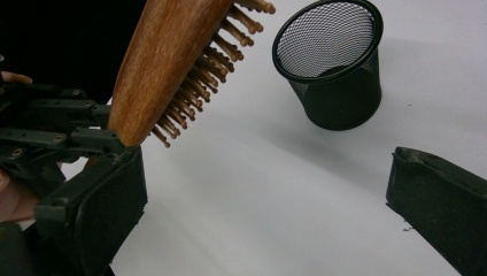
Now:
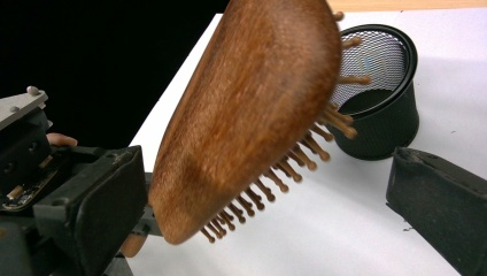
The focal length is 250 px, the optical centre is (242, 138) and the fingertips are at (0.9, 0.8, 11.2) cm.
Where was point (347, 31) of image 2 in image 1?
[323, 1]
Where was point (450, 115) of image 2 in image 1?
[409, 90]
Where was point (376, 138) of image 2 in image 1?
[341, 107]
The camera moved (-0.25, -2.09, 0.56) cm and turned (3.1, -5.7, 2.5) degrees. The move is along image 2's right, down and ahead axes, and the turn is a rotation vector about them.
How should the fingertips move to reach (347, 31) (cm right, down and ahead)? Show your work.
In image 1: (323, 1)
Lens distortion: small
Without the rotation = (323, 1) rotated by (-3.1, 5.7, -2.5) degrees = (343, 10)
Disparity in y = 10 - 31 = -21 px
Pixels from centre = 10 - 138 = -128 px
Depth = (focal length * move down - pixels from centre * move ahead) / disparity = (250 * (-2.09) - (-128) * 0.56) / (-21) = (-522.5 - (-71.68)) / (-21) = -450.82 / (-21) = 21.5 cm
Right of the camera = (x - centre x) * depth / focal length = (347 - 242) * 21.5 / 250 = 9.0 cm
Down from the camera = (y - centre y) * depth / focal length = (31 - 138) * 21.5 / 250 = -9.2 cm
From the fingertips = (right, down, depth) - fingertips = (9.0, -9.2, 21.5) - (0.9, 0.8, 11.2) = (8.1, -10.0, 10.3) cm
Between the fingers? no
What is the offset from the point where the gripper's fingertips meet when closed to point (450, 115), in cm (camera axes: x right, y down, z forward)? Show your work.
In image 1: (409, 90)
Lens distortion: small
Without the rotation = (409, 90) rotated by (-3.1, 5.7, -2.5) degrees = (443, 93)
Disparity in y = 93 - 115 = -22 px
Pixels from centre = 93 - 138 = -45 px
Depth = (focal length * move down - pixels from centre * move ahead) / disparity = (250 * (-2.09) - (-45) * 0.56) / (-22) = (-522.5 - (-25.2)) / (-22) = -497.3 / (-22) = 22.6 cm
Right of the camera ≈ 19.0 cm
Down from the camera ≈ -2.1 cm
From the fingertips = (right, down, depth) - fingertips = (19.0, -2.1, 22.6) - (0.9, 0.8, 11.2) = (18.1, -2.9, 11.4) cm
Between the fingers? no
